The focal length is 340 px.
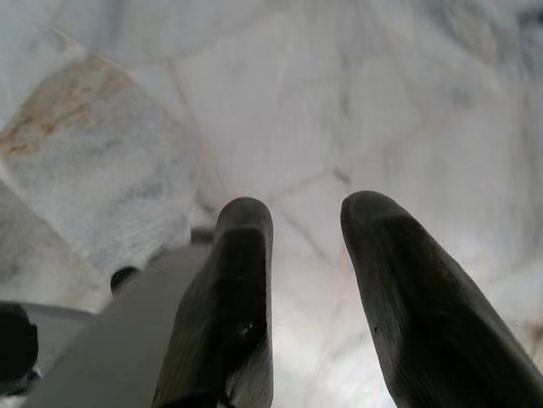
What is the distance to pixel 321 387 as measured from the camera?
0.646 meters

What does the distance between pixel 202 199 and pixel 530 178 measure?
621 millimetres

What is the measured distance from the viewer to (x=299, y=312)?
0.640m

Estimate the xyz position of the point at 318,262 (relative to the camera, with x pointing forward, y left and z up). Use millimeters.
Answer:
(637, -89, -113)

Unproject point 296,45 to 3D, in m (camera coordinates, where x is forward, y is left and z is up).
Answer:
(0.634, -0.048, 0.289)

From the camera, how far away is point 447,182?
0.638 m

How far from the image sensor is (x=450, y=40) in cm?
63.4

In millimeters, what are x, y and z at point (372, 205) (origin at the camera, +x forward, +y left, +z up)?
(86, -25, -1)

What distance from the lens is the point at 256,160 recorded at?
0.635m

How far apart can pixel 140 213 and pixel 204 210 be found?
0.121 meters

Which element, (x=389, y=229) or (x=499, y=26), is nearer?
(x=389, y=229)

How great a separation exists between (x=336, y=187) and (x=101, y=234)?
449mm

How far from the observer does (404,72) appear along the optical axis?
24.94 inches

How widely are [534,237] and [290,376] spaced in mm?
533

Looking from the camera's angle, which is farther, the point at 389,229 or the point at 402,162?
the point at 402,162

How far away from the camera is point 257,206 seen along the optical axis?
115mm

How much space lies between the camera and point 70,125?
2.116ft

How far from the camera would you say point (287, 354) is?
64.3 centimetres

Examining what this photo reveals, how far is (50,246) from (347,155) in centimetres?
58.4

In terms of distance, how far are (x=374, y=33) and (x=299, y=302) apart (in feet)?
1.702
